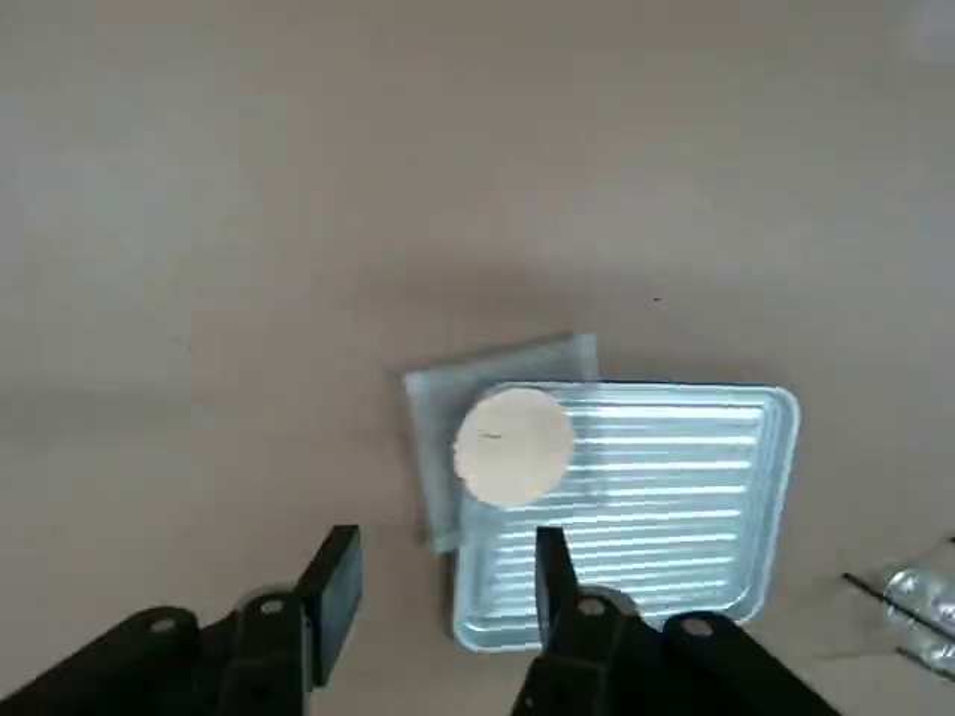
Is the silver tray @ (640, 507) less than 20cm from where the fingers end? Reply YES or NO.
NO
